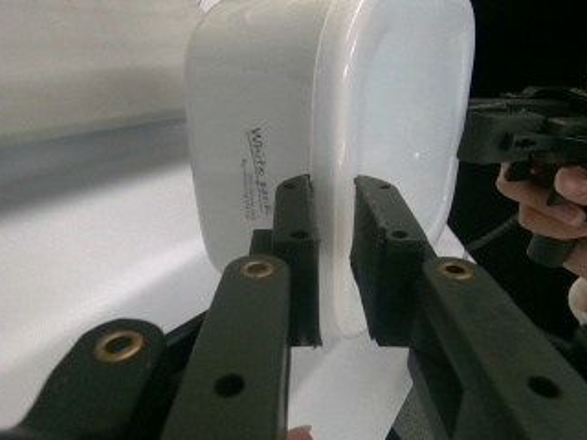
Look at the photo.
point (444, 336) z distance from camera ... 2.5 inches
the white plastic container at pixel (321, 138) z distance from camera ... 4.3 inches
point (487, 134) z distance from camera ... 7.4 inches
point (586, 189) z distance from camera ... 8.1 inches
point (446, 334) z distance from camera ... 2.5 inches
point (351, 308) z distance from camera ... 5.4 inches
